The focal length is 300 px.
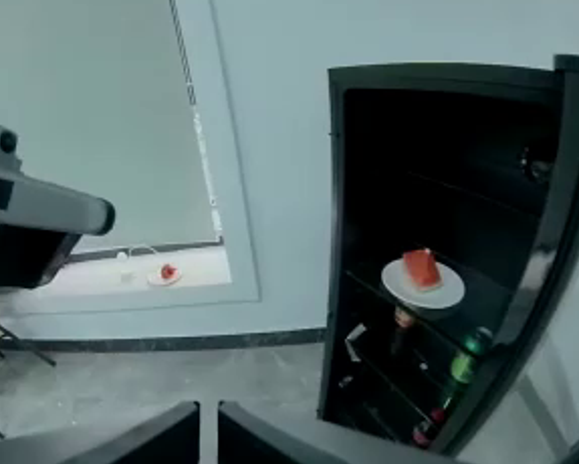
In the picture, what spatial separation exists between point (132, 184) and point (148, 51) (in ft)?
1.623

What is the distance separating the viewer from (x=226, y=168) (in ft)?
3.084

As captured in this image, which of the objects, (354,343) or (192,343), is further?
(192,343)

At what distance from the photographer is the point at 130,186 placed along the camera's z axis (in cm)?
107.4

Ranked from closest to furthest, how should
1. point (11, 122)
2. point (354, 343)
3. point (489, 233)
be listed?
1. point (489, 233)
2. point (354, 343)
3. point (11, 122)

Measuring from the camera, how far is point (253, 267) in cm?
111.9

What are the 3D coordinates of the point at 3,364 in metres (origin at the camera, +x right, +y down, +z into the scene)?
(-1.594, 0.746, 1.144)

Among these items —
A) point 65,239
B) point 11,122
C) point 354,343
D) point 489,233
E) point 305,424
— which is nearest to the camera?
point 305,424

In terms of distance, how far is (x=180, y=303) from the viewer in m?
1.177

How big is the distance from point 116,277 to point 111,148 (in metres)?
0.586

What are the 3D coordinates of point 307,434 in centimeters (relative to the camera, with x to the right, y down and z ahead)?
(0.7, 5.6, 7.6)

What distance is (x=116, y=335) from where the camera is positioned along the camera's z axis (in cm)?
126.4

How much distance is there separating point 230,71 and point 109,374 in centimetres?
136.6

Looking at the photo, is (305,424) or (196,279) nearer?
(305,424)

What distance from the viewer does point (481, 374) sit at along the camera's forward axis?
14.14 inches

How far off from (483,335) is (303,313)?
0.763 m

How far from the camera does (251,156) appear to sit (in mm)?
932

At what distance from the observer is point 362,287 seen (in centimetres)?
69.8

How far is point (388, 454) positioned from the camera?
6.5cm

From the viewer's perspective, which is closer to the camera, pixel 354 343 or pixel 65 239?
pixel 65 239

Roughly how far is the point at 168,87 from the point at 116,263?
82.1 cm

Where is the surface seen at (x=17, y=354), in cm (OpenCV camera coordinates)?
(-155.0, 70.3, 122.8)

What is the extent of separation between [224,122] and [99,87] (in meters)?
0.500
